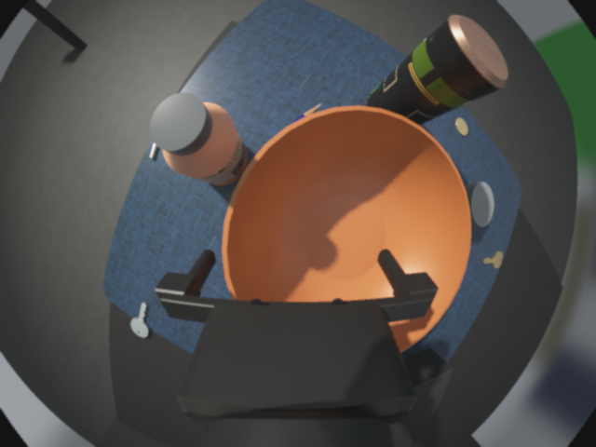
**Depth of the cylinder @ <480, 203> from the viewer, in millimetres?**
I'd say 195 millimeters.

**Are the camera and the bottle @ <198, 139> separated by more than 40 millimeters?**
Yes

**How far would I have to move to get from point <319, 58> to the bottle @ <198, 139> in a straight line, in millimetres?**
About 175 millimeters apart.

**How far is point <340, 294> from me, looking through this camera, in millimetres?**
Around 197 millimeters.

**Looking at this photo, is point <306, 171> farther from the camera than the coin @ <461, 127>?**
No

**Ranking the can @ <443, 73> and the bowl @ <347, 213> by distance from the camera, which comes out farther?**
That would be the bowl.

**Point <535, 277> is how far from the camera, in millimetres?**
Roughly 267 millimeters.

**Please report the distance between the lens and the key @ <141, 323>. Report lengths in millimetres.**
Depth: 180 millimeters.

